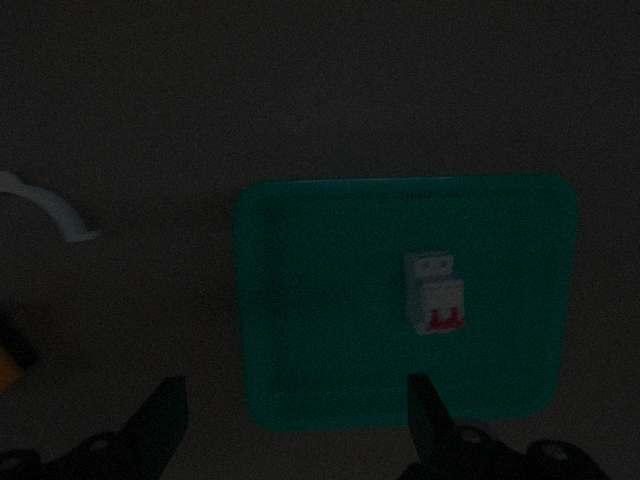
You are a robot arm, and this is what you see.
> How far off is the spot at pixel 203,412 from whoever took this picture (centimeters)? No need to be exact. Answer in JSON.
{"estimate_cm": 43}
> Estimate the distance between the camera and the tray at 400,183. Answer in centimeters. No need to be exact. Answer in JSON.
{"estimate_cm": 36}
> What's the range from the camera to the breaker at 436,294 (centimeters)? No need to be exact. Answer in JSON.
{"estimate_cm": 34}
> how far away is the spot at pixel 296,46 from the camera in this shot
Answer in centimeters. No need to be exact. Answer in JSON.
{"estimate_cm": 35}
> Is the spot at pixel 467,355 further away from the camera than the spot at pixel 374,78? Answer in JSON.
{"estimate": true}
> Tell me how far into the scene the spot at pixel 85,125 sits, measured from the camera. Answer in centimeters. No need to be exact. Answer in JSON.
{"estimate_cm": 36}
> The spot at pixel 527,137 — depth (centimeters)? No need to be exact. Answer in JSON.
{"estimate_cm": 38}
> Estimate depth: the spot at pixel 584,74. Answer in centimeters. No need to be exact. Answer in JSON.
{"estimate_cm": 37}
